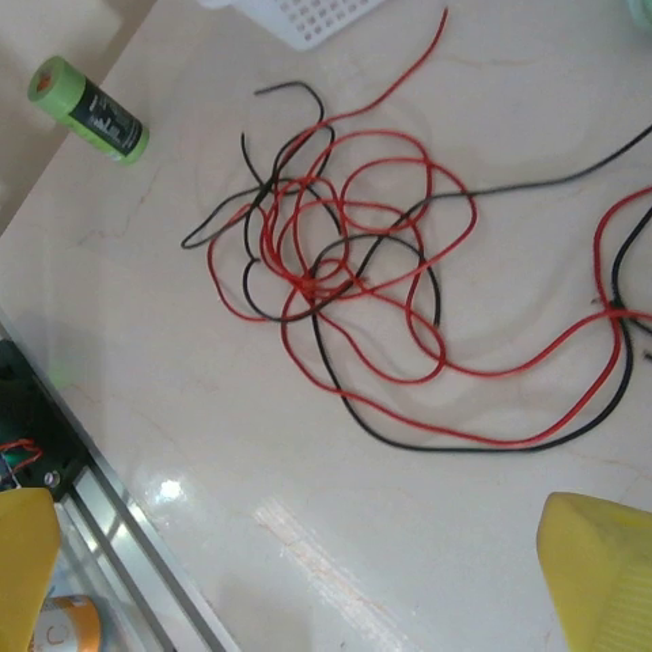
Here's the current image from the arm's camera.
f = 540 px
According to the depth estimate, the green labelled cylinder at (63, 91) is 47 cm from the camera.
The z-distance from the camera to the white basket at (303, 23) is 43 cm.
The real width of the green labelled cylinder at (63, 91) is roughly 4 cm.
